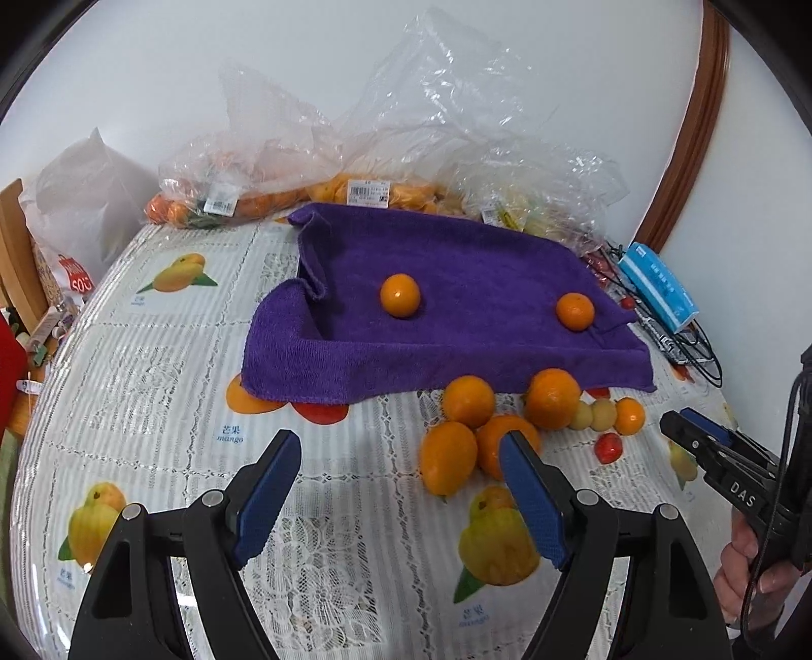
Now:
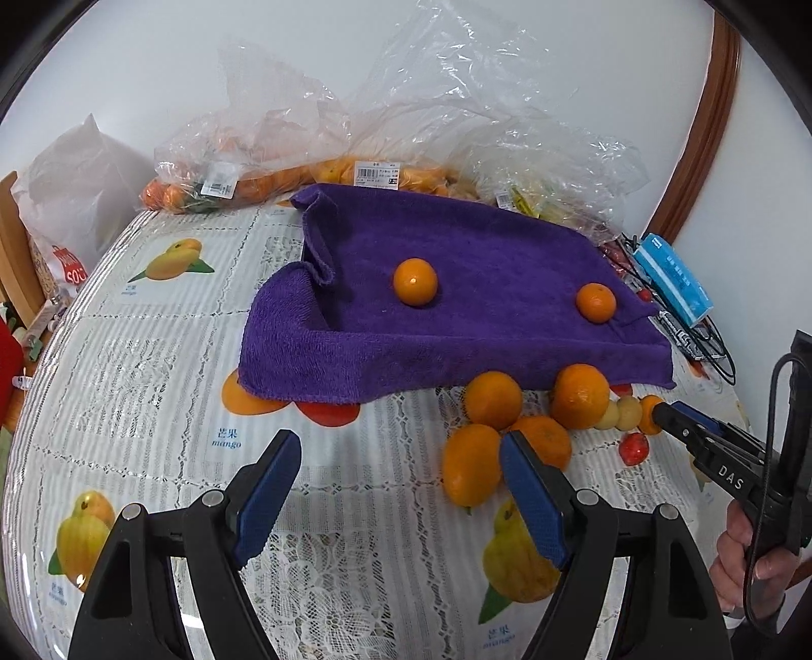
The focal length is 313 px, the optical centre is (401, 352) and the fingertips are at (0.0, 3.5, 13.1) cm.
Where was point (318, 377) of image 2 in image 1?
[312, 381]
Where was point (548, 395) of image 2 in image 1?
[523, 397]
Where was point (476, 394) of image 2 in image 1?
[453, 396]
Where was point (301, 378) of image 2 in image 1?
[297, 382]
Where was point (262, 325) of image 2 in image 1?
[262, 334]
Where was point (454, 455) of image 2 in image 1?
[431, 450]
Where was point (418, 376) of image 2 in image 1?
[401, 381]
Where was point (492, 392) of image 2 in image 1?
[466, 394]
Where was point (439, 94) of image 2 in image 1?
[422, 119]
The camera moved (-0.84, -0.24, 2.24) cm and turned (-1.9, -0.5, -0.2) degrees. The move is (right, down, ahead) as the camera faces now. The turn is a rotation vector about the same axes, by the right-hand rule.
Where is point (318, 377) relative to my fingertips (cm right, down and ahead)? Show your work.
In image 1: (312, 381)
Lens distortion: small
Without the rotation = (312, 381) rotated by (1.9, 0.5, 0.2) degrees = (315, 370)
Parallax in y = 370 - 377 = -7 px, too small to triangulate
Estimated depth ≈ 16.2 cm
Right of the camera = (x - centre x) × depth / focal length = (318 - 401) × 16.2 / 313 = -4.3 cm
Down from the camera = (y - centre y) × depth / focal length = (377 - 352) × 16.2 / 313 = 1.3 cm
Offset = (right, down, depth) - fingertips = (-4.3, 1.3, 16.2) - (0.0, 3.5, 13.1) = (-4.3, -2.2, 3.1) cm
Would the fingertips close on that exact spot? no
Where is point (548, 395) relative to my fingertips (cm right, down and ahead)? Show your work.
In image 1: (523, 397)
Lens distortion: too large to triangulate
Estimated depth ≈ 19.2 cm
Right of the camera ≈ 9.9 cm
Down from the camera ≈ 2.9 cm
Offset = (right, down, depth) - fingertips = (9.9, 2.9, 19.2) - (0.0, 3.5, 13.1) = (9.9, -0.6, 6.1) cm
Would the fingertips close on that exact spot? no
